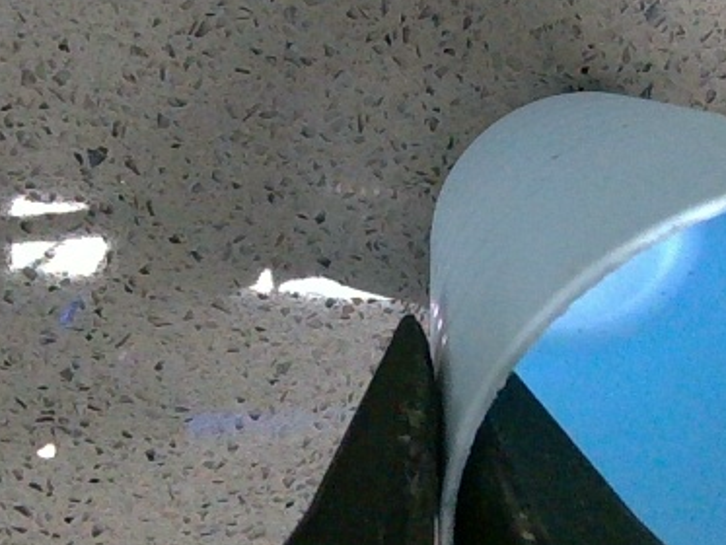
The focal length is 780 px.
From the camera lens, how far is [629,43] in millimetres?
160

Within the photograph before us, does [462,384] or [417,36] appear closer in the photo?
[462,384]

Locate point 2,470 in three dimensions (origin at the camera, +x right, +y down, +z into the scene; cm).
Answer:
(-7.2, 3.9, 15.8)

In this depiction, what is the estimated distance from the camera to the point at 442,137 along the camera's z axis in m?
0.16

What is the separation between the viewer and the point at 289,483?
17.3 cm

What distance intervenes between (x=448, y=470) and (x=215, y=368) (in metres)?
0.09

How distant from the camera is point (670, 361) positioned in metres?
0.16

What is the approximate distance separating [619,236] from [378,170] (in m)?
0.09

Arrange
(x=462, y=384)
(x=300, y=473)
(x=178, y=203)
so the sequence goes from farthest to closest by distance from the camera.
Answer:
(x=300, y=473) → (x=178, y=203) → (x=462, y=384)

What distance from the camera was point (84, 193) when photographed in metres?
0.15

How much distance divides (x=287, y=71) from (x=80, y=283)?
5.8 centimetres

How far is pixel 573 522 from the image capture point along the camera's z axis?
0.223 feet

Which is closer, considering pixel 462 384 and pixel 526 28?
pixel 462 384

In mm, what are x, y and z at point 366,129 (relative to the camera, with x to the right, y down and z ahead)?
(1, -29, 155)

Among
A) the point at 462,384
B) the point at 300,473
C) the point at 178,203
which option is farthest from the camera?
the point at 300,473

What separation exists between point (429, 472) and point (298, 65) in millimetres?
97

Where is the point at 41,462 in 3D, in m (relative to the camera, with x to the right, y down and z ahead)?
(-0.065, 0.038, 0.160)

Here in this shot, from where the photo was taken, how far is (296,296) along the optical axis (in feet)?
0.53

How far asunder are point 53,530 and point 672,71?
0.532ft

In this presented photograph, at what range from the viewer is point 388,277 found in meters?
0.17

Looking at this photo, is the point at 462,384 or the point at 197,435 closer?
the point at 462,384

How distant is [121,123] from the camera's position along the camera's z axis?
14.5 cm
